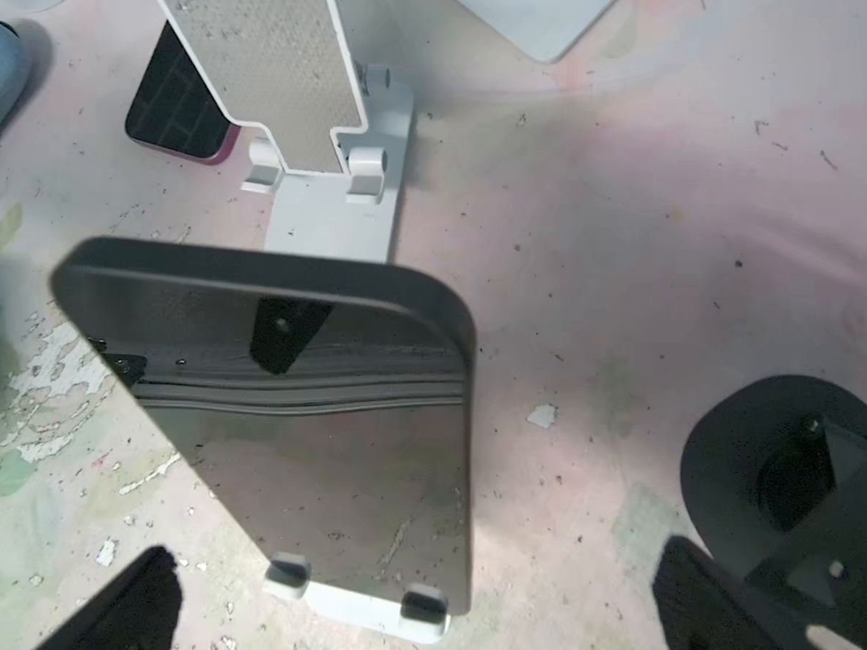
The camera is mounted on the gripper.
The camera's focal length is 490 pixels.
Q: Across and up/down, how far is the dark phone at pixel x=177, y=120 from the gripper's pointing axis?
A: 13.2 centimeters to the left; 4.0 centimeters up
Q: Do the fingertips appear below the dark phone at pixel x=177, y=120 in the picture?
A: yes
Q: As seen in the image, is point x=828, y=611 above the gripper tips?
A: no
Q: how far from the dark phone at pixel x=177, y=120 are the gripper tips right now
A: 27.3 centimeters
